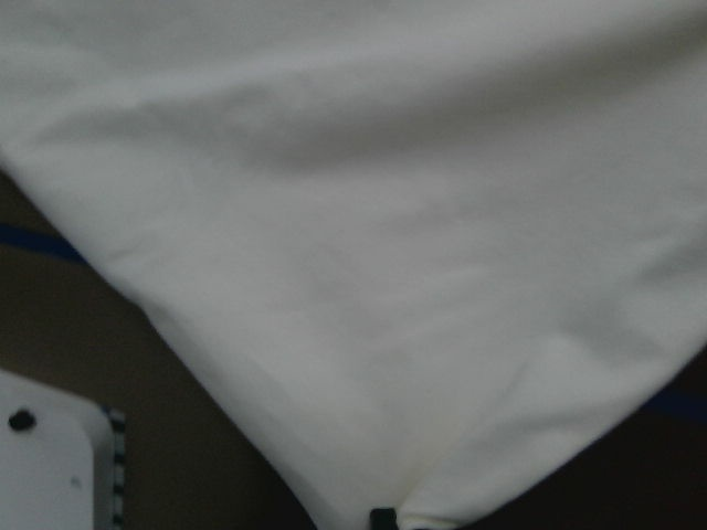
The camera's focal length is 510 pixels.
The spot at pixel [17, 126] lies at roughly 22.5 centimetres from the camera.
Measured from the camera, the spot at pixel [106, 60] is 21.1 centimetres away.
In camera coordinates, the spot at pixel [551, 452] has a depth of 17.5 centimetres.
